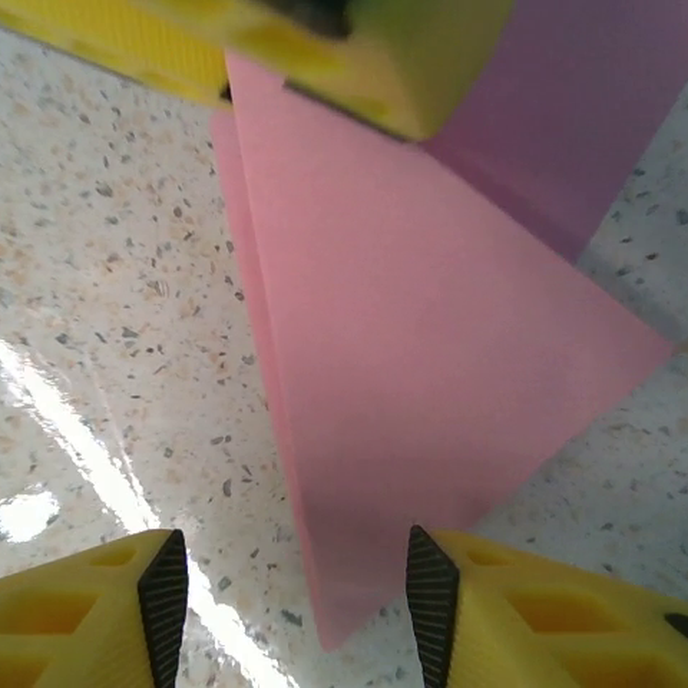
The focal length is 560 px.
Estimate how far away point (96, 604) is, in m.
0.067
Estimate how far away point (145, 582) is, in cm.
7.3
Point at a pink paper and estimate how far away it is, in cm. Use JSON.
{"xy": [404, 390], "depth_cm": 12.3}
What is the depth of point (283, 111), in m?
0.092
